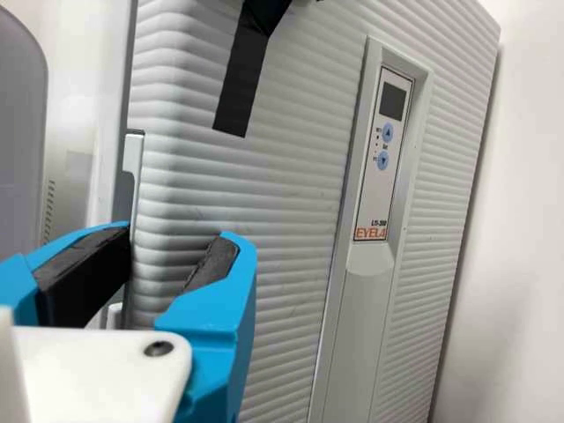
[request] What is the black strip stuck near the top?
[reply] A piece of black tape.
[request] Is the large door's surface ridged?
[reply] Yes, it is covered in horizontal ridges.
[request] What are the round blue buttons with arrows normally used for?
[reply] They are normally used to adjust a setting up or down.
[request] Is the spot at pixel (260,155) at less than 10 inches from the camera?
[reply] yes
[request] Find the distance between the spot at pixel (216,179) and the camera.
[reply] 7.5 inches
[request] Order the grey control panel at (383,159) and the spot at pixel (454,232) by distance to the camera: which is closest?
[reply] the grey control panel at (383,159)
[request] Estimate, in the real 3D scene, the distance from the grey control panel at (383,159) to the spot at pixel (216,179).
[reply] 5.3 inches
